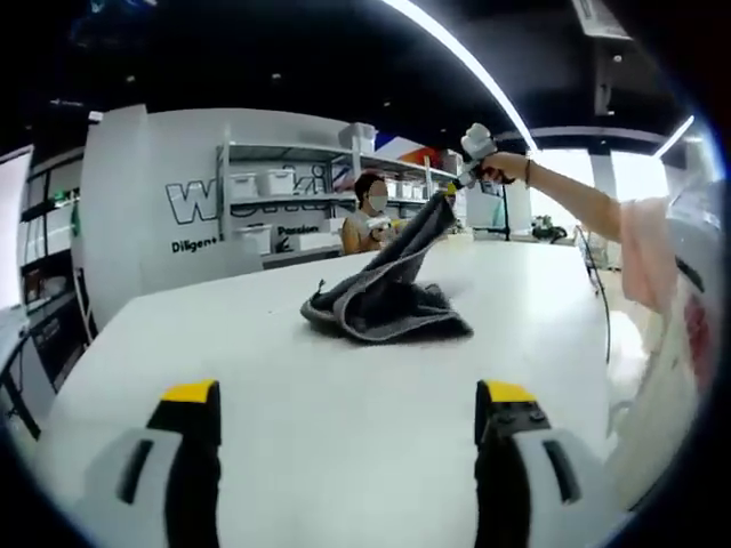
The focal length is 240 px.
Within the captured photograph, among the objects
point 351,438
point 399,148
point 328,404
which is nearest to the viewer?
point 351,438

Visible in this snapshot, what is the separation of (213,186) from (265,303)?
7.261ft

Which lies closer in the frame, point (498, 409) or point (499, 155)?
point (498, 409)

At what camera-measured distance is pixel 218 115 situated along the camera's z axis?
6.410ft

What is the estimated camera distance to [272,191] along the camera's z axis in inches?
83.40

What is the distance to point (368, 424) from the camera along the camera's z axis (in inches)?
7.51

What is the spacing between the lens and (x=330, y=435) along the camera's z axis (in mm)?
178

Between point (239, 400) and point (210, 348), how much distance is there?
0.530 feet

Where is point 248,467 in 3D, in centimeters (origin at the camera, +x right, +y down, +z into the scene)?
(-8.9, 15.6, 13.1)

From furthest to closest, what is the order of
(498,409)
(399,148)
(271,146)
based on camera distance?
(399,148)
(271,146)
(498,409)

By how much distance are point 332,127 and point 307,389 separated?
3.710 meters

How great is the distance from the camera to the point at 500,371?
0.238 metres

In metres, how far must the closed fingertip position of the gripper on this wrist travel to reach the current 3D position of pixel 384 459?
0.101

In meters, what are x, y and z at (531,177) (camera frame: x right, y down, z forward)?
(0.384, -0.215, 0.400)

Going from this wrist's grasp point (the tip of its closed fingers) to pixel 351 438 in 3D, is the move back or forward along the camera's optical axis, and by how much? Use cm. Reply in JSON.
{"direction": "forward", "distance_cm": 4.9}

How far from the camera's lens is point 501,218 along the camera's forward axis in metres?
2.030

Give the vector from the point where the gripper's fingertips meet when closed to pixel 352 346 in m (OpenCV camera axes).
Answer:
(-0.007, 0.056, 0.221)

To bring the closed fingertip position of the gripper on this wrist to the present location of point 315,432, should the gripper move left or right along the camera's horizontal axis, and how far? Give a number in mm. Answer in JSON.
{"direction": "left", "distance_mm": 37}

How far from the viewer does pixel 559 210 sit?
403.2 centimetres

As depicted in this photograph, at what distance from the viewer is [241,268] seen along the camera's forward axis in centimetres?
220.7

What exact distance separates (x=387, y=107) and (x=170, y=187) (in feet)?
12.035

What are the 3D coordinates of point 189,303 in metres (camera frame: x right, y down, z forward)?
(-0.511, 0.087, 0.589)

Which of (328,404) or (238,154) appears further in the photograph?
(238,154)

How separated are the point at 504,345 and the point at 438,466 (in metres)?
0.226

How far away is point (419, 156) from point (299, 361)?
5040 millimetres

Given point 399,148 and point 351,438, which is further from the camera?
point 399,148

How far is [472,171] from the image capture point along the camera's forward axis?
0.500 meters
